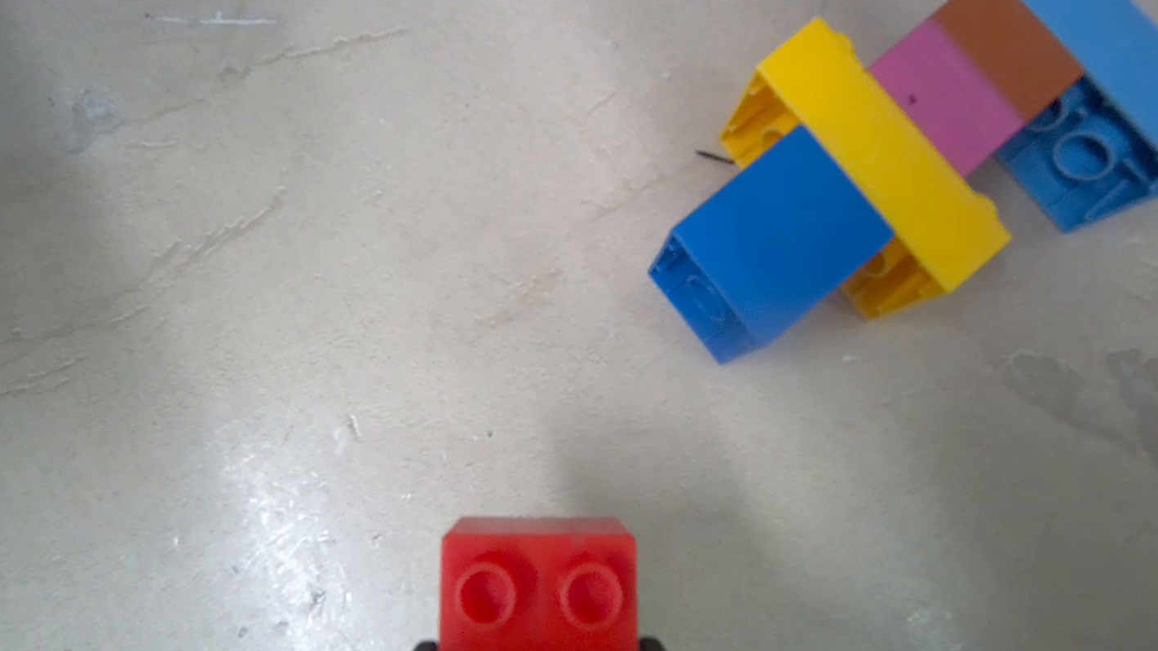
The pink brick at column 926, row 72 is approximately 0.019 metres in width.
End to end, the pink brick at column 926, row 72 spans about 0.031 metres.
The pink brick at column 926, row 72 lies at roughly 0.124 metres from the camera.
